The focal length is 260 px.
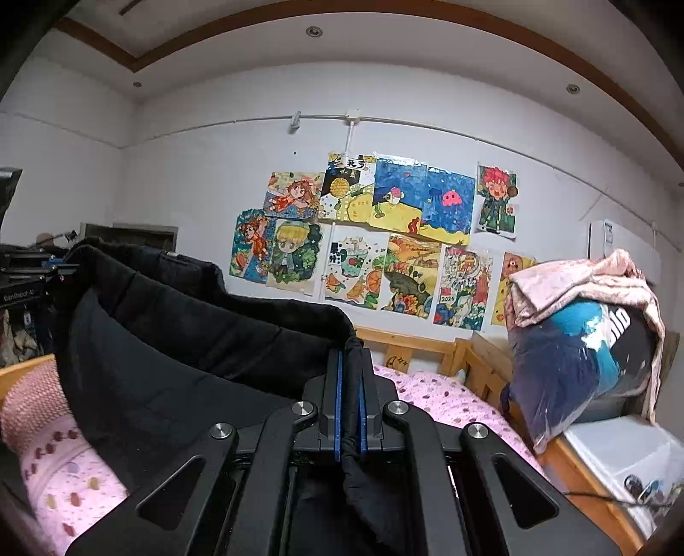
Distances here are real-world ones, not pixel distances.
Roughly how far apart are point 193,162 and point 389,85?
1268 millimetres

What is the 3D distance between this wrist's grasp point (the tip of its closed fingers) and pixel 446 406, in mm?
542

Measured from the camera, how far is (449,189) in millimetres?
1122

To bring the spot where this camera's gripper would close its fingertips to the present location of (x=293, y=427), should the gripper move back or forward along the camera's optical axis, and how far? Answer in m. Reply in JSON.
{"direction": "back", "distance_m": 0.059}

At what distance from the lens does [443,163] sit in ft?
3.664

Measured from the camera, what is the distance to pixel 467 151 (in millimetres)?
1089

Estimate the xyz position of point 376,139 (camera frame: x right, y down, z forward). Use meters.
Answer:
(0.164, -0.743, 1.162)

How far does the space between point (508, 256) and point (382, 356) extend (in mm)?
781

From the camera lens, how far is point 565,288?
0.427 meters

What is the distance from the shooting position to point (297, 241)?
1261 millimetres

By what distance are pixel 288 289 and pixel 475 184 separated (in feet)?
3.467

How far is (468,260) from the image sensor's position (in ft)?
3.715

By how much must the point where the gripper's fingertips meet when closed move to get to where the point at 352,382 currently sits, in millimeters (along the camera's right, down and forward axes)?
(2, 0, -32)

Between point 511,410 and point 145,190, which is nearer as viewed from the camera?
point 511,410

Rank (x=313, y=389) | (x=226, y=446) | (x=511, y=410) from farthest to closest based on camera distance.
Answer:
1. (x=511, y=410)
2. (x=313, y=389)
3. (x=226, y=446)

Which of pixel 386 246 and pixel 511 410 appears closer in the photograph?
pixel 511 410

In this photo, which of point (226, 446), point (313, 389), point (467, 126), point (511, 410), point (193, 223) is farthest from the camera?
point (193, 223)

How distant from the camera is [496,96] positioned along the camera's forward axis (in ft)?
3.362

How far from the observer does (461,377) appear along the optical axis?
3.197 ft

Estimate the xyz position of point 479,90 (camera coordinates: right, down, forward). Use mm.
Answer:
(784, -1143, 1041)

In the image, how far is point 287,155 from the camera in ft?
4.073

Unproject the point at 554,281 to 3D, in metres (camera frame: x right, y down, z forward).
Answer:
(0.489, -0.017, 0.470)

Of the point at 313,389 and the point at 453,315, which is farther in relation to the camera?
the point at 453,315

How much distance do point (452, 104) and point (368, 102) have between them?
46.2cm

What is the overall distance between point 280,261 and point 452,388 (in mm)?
974

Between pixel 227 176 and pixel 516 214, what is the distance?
1.559m

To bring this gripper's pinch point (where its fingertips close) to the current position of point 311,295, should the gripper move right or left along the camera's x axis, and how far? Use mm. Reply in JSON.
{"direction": "left", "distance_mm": 157}
